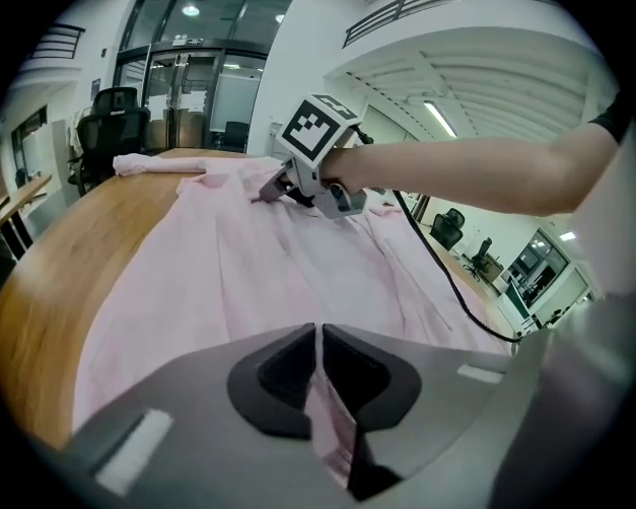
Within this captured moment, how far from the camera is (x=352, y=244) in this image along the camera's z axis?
229 mm

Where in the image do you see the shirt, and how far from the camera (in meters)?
(226, 268), 0.132 meters

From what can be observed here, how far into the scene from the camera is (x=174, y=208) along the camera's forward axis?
0.521 ft

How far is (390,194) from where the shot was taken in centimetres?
381.9

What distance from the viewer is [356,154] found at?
157mm

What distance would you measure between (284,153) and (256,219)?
11.457 feet

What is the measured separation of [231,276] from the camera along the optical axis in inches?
5.07

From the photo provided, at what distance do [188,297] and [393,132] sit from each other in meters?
5.306

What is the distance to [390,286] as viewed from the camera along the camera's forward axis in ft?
0.615

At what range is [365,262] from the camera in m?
0.209

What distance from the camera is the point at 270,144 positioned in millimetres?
2705

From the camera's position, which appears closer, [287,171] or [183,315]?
[183,315]

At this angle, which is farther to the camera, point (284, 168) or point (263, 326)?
point (284, 168)

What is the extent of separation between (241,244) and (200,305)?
0.078 metres

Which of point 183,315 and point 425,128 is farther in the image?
point 425,128

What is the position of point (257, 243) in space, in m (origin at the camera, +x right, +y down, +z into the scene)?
(-0.070, -0.012, 0.170)

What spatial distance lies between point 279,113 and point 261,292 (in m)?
3.739

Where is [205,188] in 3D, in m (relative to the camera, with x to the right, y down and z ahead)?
(-0.197, -0.116, 0.219)
